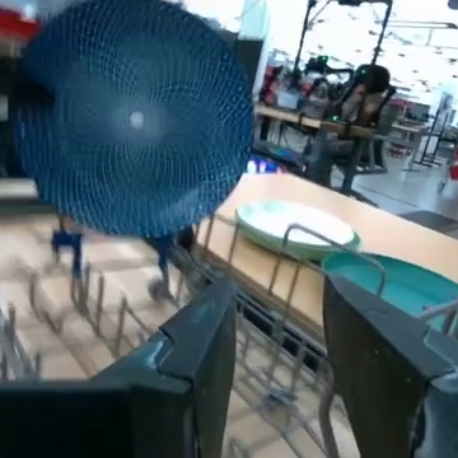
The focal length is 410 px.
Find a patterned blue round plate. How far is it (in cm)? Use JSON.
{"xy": [132, 150], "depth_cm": 39.5}
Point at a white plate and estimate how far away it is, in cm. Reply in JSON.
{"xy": [277, 215], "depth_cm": 86.5}
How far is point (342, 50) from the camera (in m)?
3.781
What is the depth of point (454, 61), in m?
4.805
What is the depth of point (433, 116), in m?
4.996
